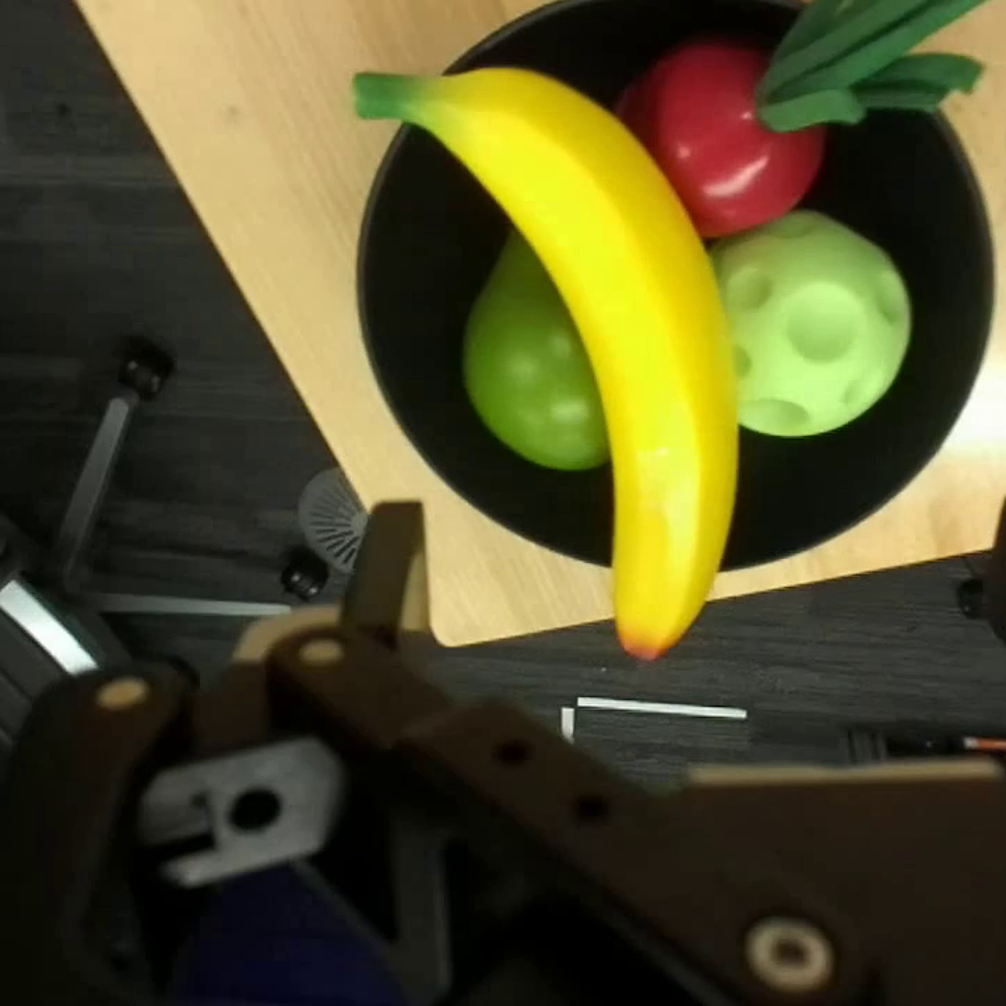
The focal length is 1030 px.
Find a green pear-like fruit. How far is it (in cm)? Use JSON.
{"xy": [533, 384], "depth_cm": 29.0}
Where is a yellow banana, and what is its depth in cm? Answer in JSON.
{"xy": [649, 309], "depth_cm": 23.7}
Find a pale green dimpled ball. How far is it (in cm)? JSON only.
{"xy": [818, 329], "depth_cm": 27.0}
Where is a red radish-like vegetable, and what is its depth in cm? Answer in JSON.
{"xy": [711, 133], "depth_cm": 24.3}
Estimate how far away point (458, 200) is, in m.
0.288
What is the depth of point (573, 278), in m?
0.238
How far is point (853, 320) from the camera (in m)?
0.270
